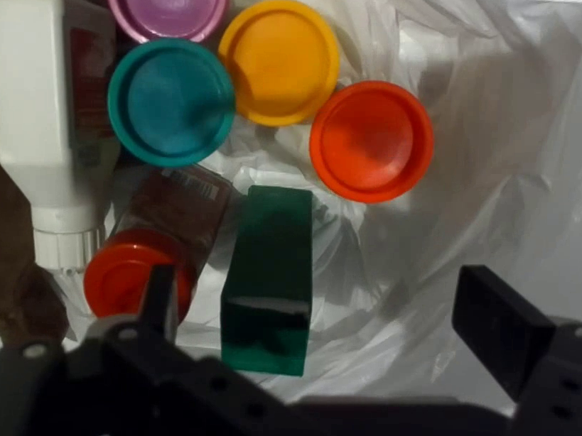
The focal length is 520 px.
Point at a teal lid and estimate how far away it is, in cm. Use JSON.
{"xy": [171, 100], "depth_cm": 20.5}
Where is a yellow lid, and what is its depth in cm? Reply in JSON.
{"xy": [278, 54], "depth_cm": 21.4}
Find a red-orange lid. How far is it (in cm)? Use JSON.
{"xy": [370, 141], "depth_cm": 22.3}
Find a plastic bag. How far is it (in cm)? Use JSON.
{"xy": [503, 60], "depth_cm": 21.1}
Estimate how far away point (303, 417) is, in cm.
8.1
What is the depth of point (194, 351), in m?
0.329
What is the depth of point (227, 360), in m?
0.205
